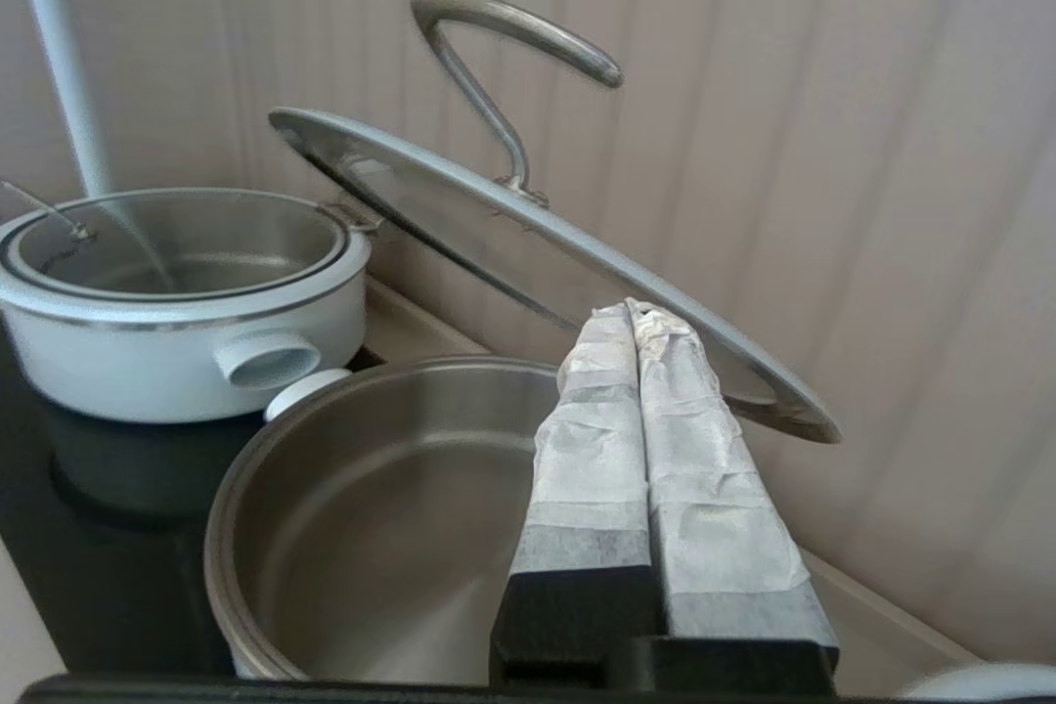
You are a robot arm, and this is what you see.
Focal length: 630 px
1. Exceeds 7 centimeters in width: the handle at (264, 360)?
No.
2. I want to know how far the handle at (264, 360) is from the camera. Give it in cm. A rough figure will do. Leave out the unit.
55
